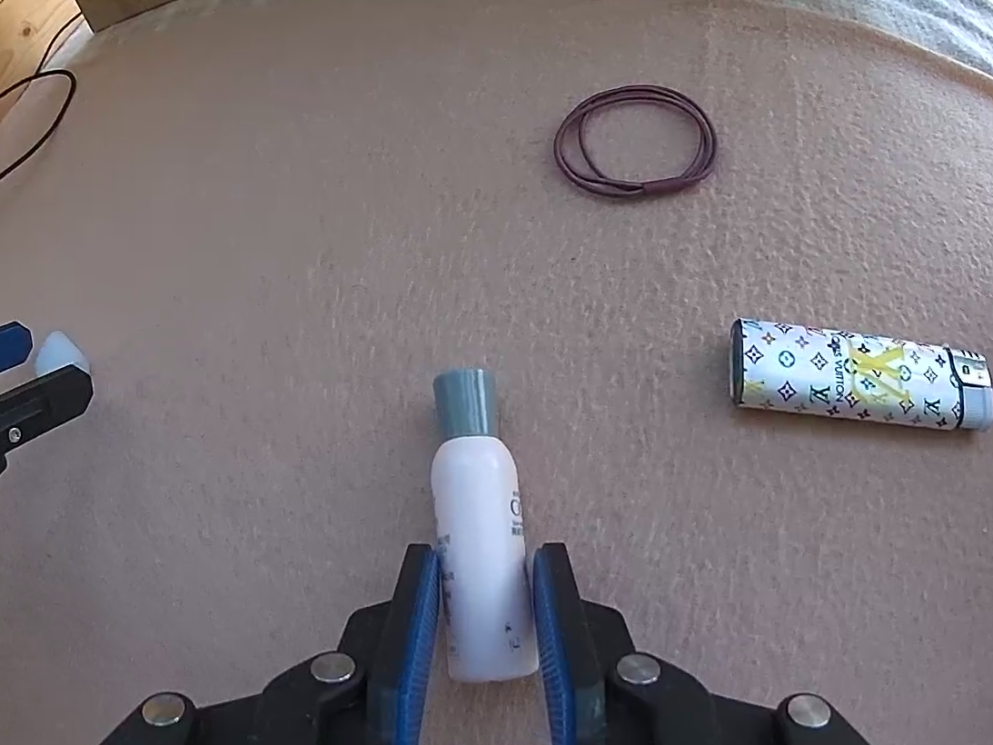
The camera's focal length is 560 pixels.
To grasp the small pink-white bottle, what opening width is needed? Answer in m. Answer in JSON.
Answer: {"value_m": 0.020}
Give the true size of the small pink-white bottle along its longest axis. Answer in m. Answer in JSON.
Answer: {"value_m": 0.073}
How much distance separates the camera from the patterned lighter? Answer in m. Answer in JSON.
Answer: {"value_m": 0.116}
